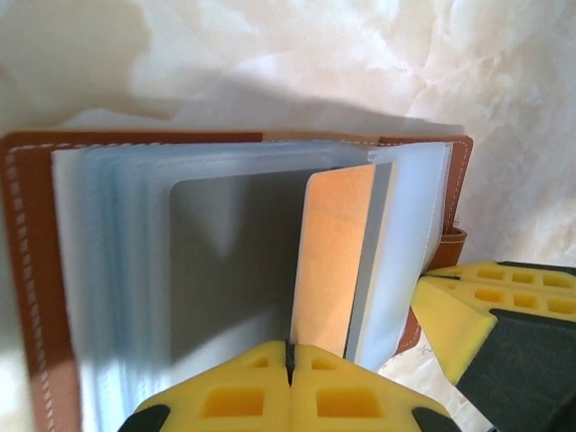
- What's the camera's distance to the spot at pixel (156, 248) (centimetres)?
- 9.1 centimeters.
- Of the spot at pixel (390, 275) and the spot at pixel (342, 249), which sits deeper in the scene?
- The spot at pixel (390, 275).
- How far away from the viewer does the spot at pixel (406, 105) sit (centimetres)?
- 13.9 centimeters.
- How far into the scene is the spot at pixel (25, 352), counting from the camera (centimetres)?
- 8.9 centimeters.
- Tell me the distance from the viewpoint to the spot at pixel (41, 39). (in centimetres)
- 7.4 centimeters.
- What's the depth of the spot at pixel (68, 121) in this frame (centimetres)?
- 8.1 centimeters.
